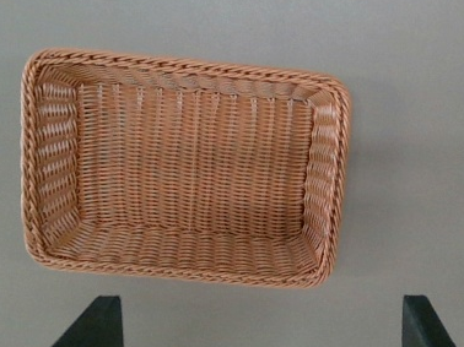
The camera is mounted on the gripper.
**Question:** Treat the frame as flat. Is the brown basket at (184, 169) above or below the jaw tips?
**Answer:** The brown basket at (184, 169) appears above the jaw tips in the frame.

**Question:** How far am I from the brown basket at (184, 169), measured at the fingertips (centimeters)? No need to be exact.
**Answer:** 42 centimeters from the fingertips.

